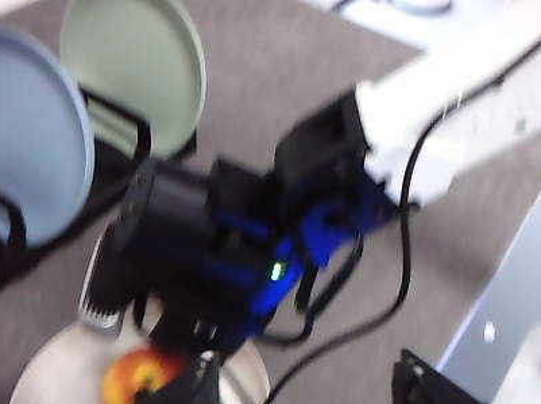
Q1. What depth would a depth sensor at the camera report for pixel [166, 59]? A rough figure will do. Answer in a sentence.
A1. I'd estimate 677 millimeters.

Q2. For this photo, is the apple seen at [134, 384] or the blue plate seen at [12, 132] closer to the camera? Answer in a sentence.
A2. The apple is the nearer one.

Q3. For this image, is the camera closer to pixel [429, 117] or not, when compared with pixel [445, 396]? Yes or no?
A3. no

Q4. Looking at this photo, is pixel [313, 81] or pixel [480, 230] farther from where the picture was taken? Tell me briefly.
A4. Pixel [313, 81].

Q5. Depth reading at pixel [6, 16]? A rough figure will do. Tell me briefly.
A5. Looks like 941 millimeters.

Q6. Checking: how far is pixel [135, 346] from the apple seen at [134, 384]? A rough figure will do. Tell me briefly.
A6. About 58 millimeters, straight-line.

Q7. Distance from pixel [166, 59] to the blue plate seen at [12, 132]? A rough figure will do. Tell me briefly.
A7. 173 millimeters

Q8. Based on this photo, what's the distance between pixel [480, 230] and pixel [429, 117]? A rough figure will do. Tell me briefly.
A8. ~379 millimeters

